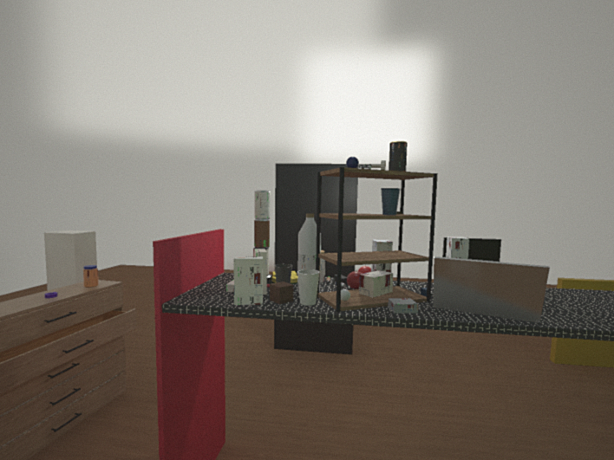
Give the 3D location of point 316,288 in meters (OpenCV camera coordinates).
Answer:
(0.032, 0.204, 1.139)

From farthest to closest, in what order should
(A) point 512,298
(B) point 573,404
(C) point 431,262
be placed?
(B) point 573,404 > (C) point 431,262 > (A) point 512,298

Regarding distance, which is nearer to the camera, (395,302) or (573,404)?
(395,302)

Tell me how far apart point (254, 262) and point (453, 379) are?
2.008 m

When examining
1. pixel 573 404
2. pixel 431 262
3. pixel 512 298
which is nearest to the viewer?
pixel 512 298

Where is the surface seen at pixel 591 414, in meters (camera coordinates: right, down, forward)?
(1.747, 1.141, 1.964)

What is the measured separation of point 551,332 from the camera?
0.951m

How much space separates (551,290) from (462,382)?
4.142 ft

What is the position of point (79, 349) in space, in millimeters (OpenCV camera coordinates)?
(-1180, 626, 1736)

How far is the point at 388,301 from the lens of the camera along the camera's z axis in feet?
3.678

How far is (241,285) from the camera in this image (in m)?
1.126

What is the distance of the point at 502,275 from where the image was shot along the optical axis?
3.203 ft

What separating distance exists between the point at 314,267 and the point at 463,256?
62.6cm

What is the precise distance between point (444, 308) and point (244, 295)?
68.3cm

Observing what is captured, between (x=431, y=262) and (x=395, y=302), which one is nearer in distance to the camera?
(x=395, y=302)

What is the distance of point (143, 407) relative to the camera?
6.619 feet

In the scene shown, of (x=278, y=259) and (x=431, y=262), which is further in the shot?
(x=278, y=259)

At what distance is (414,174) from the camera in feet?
3.715

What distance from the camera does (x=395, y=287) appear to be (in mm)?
1351

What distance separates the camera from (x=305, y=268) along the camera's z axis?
49.67 inches

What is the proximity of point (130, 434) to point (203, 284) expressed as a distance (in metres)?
1.080

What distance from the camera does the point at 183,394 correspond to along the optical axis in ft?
4.221

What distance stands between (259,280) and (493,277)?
74.4cm
